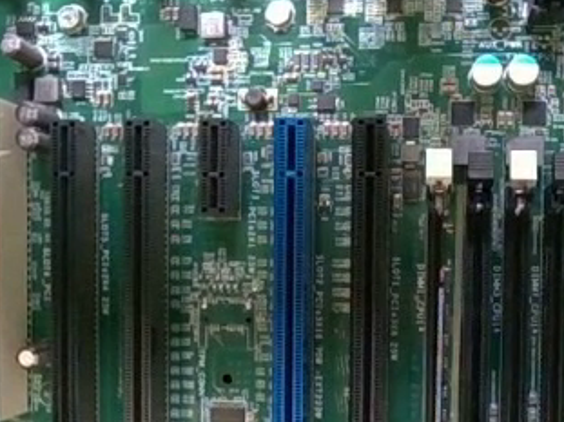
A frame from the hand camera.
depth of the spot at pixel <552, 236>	18 cm.
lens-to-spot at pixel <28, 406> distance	21 cm.
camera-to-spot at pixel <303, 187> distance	19 cm.
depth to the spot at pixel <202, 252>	20 cm.
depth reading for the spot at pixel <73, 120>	20 cm.
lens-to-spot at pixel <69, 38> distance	22 cm.
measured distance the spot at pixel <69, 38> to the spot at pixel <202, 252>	7 cm.
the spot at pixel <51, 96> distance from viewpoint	21 cm.
